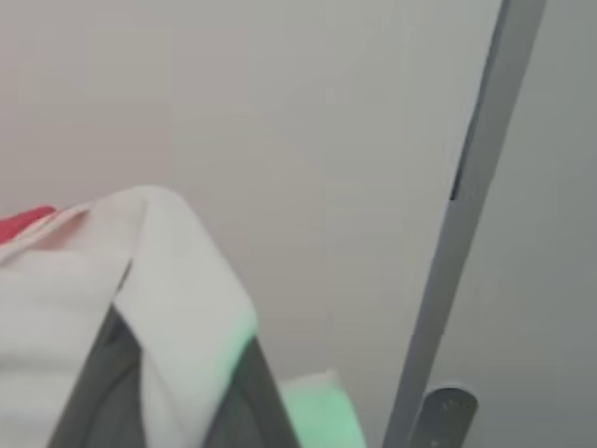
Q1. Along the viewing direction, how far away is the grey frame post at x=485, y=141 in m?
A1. 0.388 m

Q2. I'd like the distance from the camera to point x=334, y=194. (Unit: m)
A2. 0.393 m

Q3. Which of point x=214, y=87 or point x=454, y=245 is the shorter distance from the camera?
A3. Point x=214, y=87

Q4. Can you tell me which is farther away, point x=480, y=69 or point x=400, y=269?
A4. Point x=400, y=269

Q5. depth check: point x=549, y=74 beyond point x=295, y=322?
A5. No

